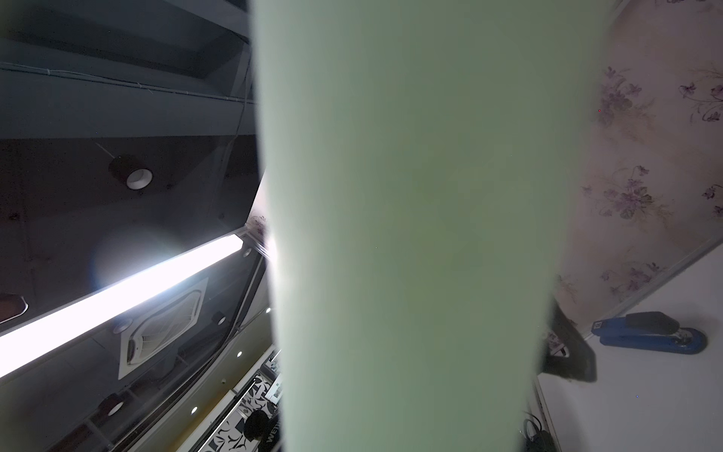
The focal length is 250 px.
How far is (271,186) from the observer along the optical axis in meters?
0.129

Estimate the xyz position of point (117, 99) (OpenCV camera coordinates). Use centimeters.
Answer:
(-156.2, -73.6, 160.2)

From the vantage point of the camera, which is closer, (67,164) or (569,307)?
(569,307)

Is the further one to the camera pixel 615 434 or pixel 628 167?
pixel 628 167

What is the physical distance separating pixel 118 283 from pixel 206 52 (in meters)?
2.525

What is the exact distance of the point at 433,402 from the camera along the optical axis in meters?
0.116

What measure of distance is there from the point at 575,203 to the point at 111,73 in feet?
8.557

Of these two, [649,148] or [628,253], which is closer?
[649,148]

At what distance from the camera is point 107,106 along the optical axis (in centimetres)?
158.0

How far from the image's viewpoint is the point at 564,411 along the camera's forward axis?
0.517 m

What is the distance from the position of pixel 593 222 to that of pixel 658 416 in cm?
34.7

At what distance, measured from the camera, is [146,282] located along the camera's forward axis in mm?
593

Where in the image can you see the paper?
(410, 195)

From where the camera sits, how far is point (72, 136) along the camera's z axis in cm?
150.9

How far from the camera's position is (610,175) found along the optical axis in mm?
549

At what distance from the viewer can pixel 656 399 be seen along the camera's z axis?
401 millimetres

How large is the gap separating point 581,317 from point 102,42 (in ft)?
9.640

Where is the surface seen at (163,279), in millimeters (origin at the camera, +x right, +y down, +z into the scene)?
(-493, 126, 621)

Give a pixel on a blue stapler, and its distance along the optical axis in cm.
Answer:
(650, 333), 42.9 cm
